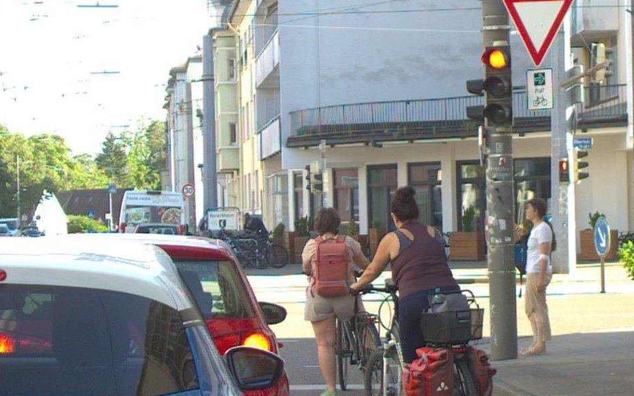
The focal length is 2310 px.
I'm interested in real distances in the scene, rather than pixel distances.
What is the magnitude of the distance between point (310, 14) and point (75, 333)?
6875cm

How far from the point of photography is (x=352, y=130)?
73913 mm

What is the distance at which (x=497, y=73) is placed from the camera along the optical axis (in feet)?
244

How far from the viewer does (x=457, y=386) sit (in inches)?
571

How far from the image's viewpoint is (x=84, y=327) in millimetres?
5922

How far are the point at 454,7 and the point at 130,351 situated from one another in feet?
226

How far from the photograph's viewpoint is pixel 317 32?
244 ft

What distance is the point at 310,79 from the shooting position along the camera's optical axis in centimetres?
7422

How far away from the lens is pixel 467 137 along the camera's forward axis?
67.1m

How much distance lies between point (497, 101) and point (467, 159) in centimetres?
452

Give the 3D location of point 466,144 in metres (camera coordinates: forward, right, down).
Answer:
(70.55, 4.54, -1.61)

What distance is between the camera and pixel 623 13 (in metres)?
65.7

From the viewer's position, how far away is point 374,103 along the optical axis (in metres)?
74.0

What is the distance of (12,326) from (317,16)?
68.7 m

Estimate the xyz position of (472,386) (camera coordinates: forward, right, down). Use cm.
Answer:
(1433, 97, 116)

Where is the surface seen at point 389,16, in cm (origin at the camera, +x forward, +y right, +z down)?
(7412, 230, -577)

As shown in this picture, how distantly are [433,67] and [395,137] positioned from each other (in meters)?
6.10

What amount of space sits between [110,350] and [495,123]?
60528 millimetres
